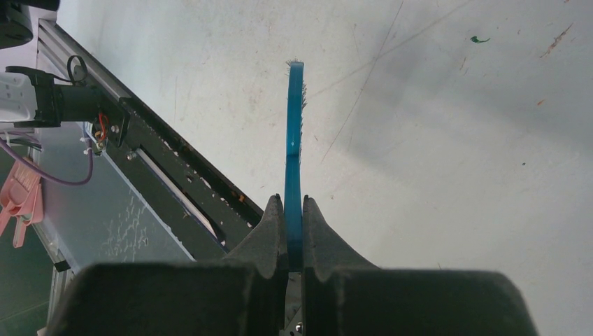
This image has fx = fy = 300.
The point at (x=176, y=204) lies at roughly 45.6 cm from the camera.
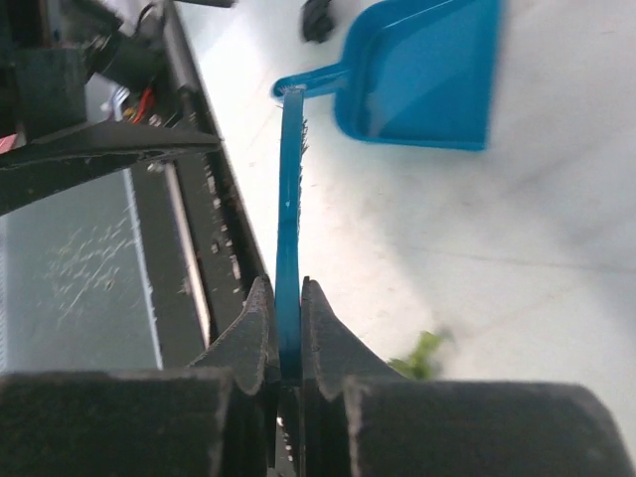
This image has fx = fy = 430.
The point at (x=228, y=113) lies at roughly 44.4 cm from the camera.
